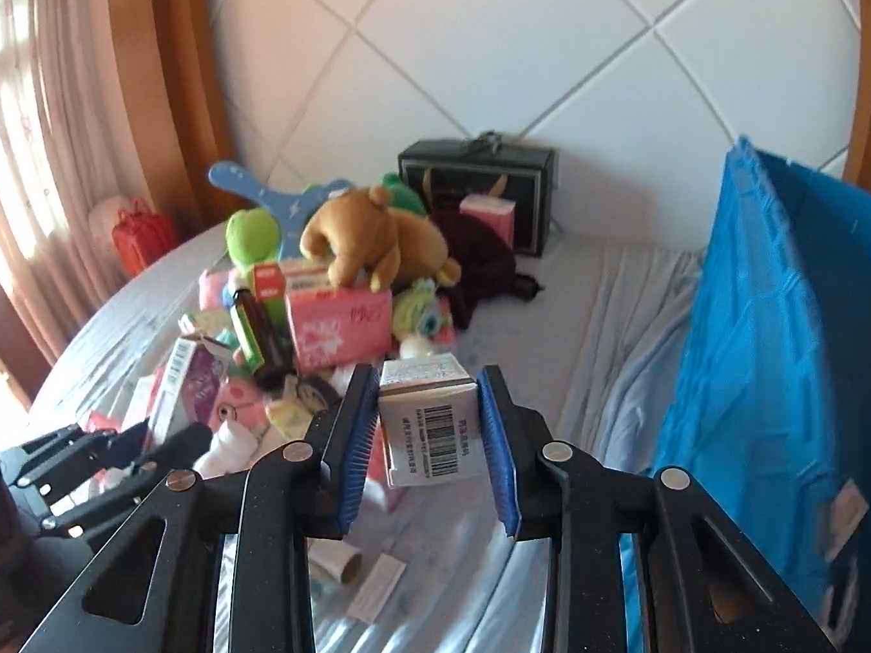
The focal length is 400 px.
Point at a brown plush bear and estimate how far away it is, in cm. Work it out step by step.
Location: (397, 246)
Endpoints: (300, 245), (440, 233)
Apparent size = sqrt((440 - 300)**2 + (245 - 233)**2) = 141 px
Physical size ~ 17.2 cm
Depth = focal length * physical size / apparent size = 400 * 17.2 / 141 = 48.8 cm
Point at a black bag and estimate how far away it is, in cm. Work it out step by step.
Location: (444, 170)
Endpoints: (398, 161), (550, 205)
Apparent size = sqrt((550 - 398)**2 + (205 - 161)**2) = 158 px
Physical size ~ 28.3 cm
Depth = focal length * physical size / apparent size = 400 * 28.3 / 158 = 71.6 cm
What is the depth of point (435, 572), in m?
0.292
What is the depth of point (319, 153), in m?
0.909
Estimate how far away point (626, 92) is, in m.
0.598
